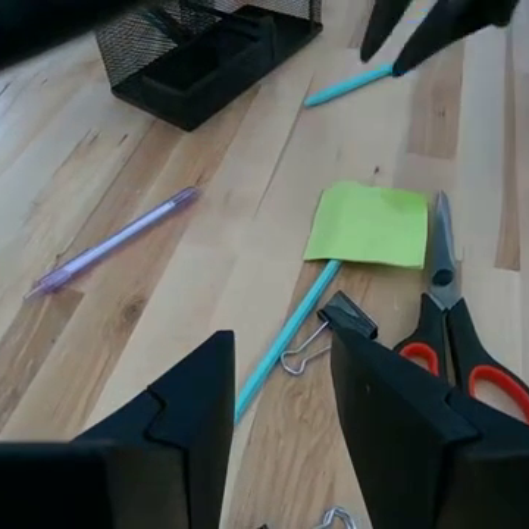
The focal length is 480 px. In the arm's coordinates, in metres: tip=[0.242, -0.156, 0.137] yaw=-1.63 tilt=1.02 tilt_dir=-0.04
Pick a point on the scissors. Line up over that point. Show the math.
Scissors: at (460, 341)
Spot straight below the gripper: (272, 505)
Offset right in the image: about 0.107 m
Offset up in the image: about 0.080 m
Image right, in the arm's axes = (cos(yaw), sin(yaw)) = (cos(-1.63), sin(-1.63)) = (-0.059, -0.998)
Image up, in the arm's axes = (-sin(yaw), cos(yaw)) = (0.998, -0.059)
Move = offset right * image right + offset up * image up = 0.107 * (-0.059, -0.998) + 0.080 * (0.998, -0.059) = (0.074, -0.112) m
Goal = tip + move = (0.242, -0.156) + (0.074, -0.112) = (0.316, -0.268) m
Length of the move = sqrt(0.074^2 + (-0.112)^2) = 0.134 m
Lined up before the move (within 0.02 m)? 0.134 >= 0.02, so no
